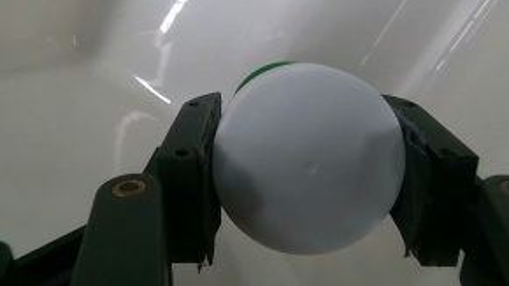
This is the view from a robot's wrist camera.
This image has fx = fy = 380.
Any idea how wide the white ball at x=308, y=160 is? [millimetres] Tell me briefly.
Side to side, the width of the white ball at x=308, y=160 is about 44 mm.
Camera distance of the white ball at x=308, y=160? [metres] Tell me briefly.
Along the camera's viewing axis, the white ball at x=308, y=160 is 0.087 m out.
